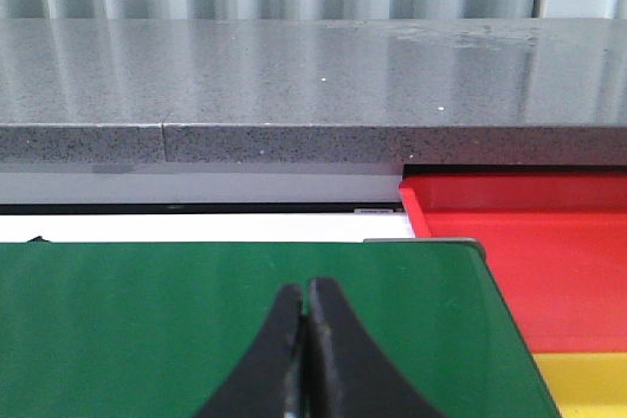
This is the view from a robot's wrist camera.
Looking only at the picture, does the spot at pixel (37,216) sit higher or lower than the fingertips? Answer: higher
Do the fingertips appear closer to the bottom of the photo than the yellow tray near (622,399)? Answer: no
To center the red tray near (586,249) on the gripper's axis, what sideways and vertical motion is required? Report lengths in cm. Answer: right 23.7 cm, down 16.5 cm
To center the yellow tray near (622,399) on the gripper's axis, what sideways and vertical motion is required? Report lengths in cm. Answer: right 18.0 cm, down 17.0 cm
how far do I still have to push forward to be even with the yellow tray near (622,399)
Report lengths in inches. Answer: 6.5 in
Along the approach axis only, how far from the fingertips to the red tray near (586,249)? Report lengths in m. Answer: 0.334 m
